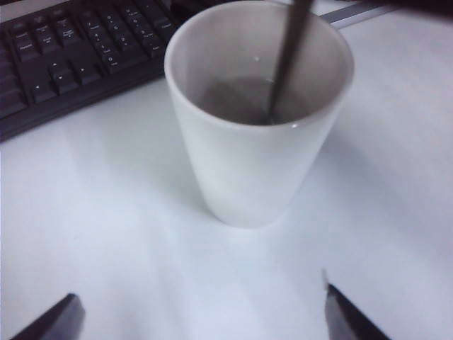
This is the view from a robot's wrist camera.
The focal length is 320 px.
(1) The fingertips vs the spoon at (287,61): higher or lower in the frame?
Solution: lower
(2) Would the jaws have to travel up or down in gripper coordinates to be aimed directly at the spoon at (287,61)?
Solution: up
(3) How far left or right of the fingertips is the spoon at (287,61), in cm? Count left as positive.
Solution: -3.7
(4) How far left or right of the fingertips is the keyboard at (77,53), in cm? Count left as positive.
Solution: 12.7
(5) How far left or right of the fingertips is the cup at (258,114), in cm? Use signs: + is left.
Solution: -2.4
